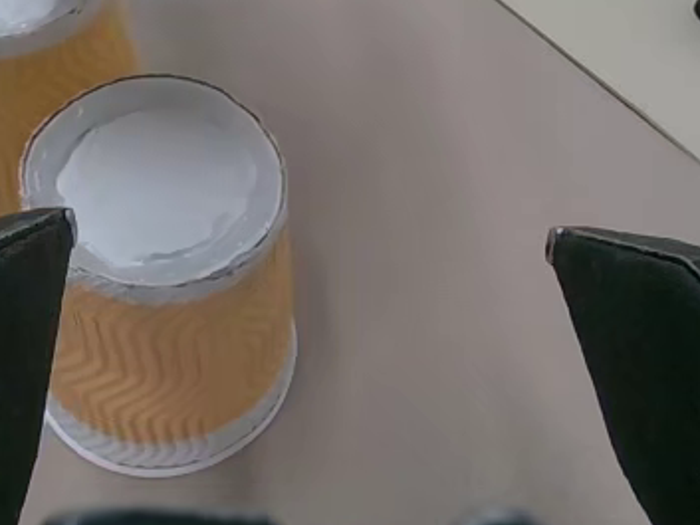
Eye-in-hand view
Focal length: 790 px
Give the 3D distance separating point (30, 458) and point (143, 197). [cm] 7.3 centimeters
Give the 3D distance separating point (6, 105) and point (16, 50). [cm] 1.6 centimeters
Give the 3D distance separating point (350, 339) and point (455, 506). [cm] 5.4 centimeters
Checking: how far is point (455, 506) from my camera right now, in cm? 21.9 centimeters
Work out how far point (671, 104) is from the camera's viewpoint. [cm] 31.6 centimeters
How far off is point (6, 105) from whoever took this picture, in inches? 6.9 inches
